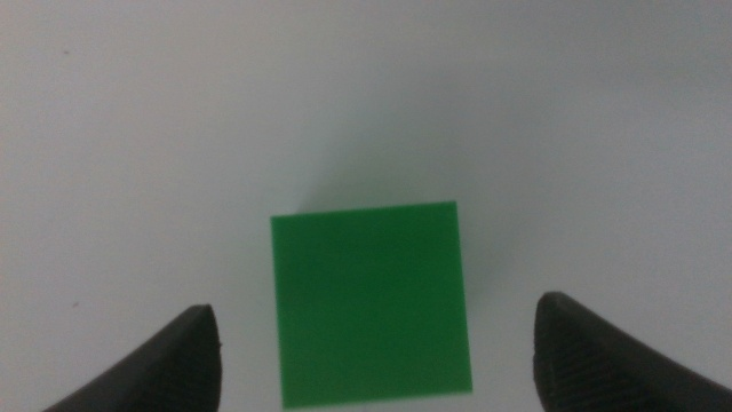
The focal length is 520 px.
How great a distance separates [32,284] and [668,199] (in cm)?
21.9

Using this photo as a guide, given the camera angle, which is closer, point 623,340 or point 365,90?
point 623,340

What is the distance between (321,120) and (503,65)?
6.6 cm

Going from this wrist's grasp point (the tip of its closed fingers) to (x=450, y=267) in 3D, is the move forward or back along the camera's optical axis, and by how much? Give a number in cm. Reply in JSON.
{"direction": "forward", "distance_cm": 2.4}

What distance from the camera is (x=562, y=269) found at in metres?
0.179

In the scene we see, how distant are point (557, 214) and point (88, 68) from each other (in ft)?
0.552

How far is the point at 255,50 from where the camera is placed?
179 millimetres

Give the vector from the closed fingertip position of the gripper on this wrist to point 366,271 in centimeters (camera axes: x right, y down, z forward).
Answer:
(-0.5, -1.2, 1.6)

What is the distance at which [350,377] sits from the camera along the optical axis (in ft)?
0.434

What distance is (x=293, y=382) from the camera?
13.1cm

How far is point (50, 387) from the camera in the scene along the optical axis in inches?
6.85

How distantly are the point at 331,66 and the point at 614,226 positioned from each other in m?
0.112

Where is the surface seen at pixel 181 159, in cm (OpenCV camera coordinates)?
(-6.5, -1.7, 17.7)

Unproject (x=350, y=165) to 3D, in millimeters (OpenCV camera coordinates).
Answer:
(-7, -15, 179)

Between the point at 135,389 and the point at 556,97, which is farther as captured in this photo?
the point at 556,97

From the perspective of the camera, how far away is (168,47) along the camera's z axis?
17.8 centimetres

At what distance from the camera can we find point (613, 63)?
181mm

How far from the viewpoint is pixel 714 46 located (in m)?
0.182

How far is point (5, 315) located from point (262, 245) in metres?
0.089

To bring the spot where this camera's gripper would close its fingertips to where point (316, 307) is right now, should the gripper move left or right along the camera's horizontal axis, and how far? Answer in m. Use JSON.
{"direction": "left", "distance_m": 0.018}

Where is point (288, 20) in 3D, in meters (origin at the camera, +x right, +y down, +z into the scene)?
(-0.029, -0.065, 0.180)

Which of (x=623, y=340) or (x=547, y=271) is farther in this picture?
(x=547, y=271)

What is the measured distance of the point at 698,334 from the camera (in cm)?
17.9

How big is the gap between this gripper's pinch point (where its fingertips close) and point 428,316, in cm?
2.2

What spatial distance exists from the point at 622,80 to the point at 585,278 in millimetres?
70
